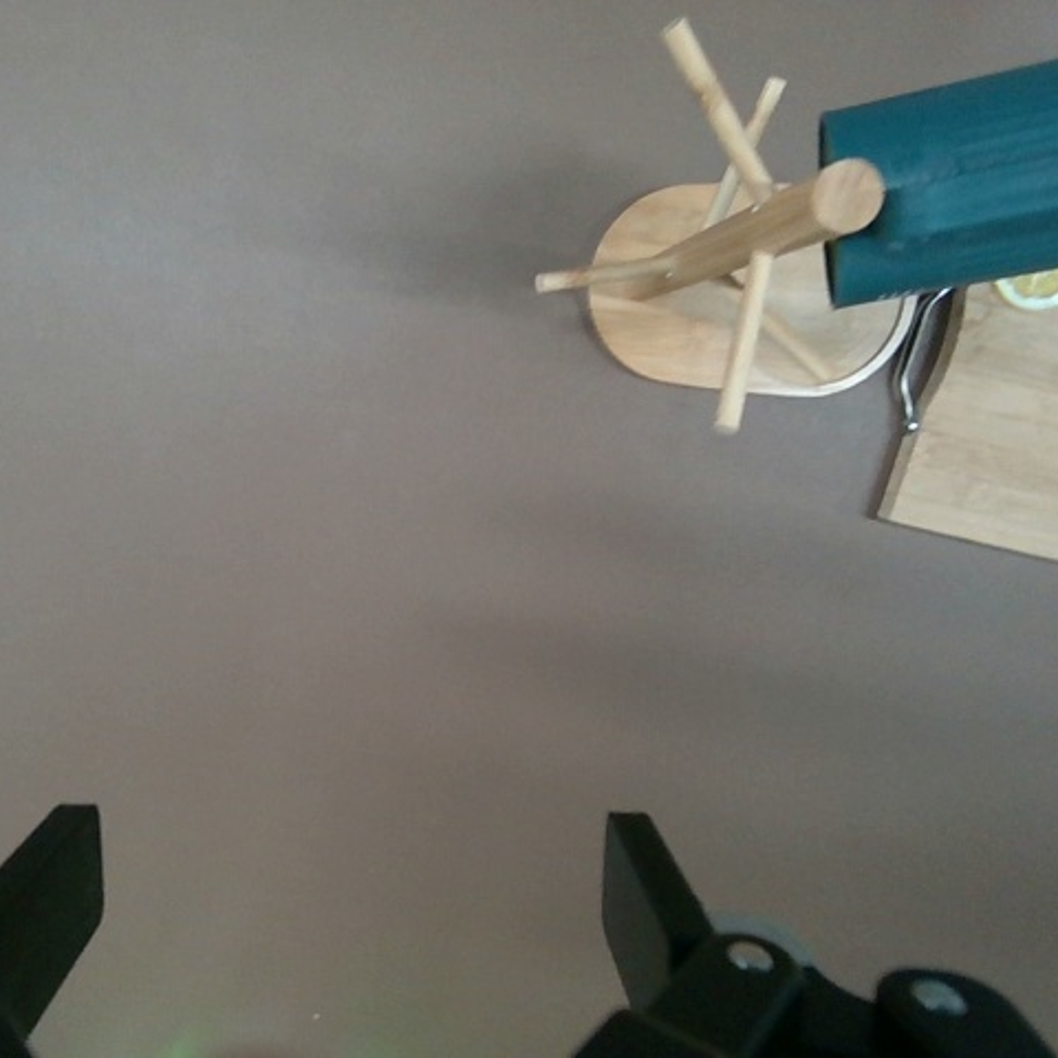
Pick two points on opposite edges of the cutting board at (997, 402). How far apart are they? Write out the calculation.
True size ≈ 16.6 cm
Edges: (992, 545), (1002, 301)
Apparent size = √((1002 − 992)² + (545 − 301)²) = 244 px
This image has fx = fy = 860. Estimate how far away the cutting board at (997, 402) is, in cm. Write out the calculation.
Distance from the camera = focal length × true size / apparent size = 860 × 16.6 / 244 = 58.5 cm
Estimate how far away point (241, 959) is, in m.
0.679
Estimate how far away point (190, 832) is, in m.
0.659
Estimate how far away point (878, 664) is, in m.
0.626
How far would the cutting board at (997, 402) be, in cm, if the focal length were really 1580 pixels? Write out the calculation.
Distance from the camera = focal length × true size / apparent size = 1580 × 16.6 / 244 = 107.5 cm
